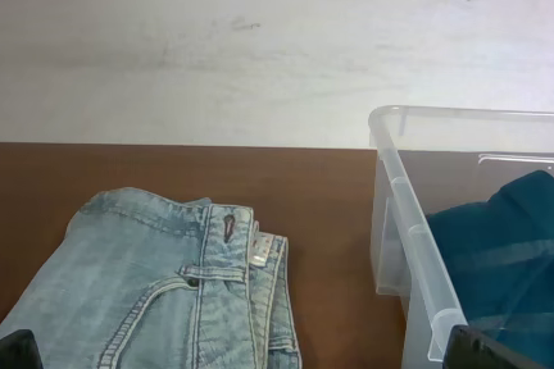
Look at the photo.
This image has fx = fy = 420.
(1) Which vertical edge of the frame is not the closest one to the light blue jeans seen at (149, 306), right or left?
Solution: Right.
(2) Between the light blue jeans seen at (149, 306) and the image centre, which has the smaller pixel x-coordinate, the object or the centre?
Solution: The object.
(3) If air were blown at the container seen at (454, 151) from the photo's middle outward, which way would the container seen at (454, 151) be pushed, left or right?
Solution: Right.
